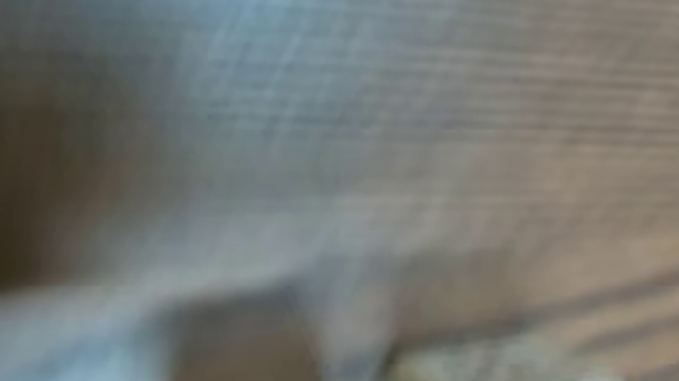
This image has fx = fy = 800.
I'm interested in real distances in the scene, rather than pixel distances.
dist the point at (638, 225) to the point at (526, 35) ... 2in
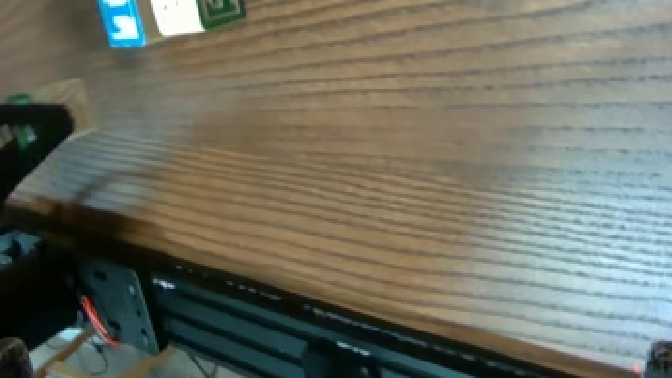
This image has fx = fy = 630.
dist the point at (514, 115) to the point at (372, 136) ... 3in
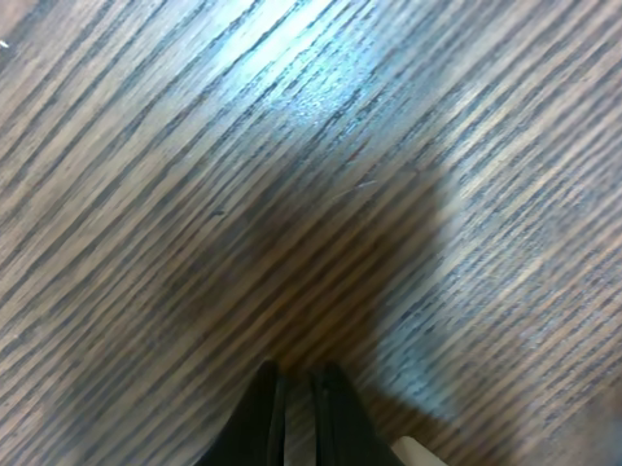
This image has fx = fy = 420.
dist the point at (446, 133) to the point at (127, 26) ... 3in
